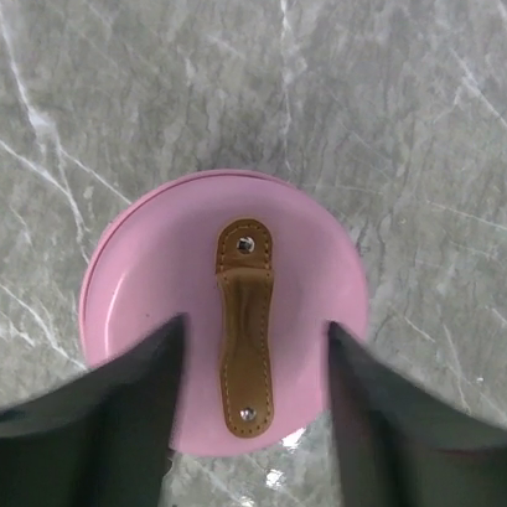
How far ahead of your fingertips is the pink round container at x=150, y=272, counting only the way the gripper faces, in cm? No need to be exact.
2 centimetres
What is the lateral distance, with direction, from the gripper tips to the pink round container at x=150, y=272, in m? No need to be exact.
left: 0.03 metres
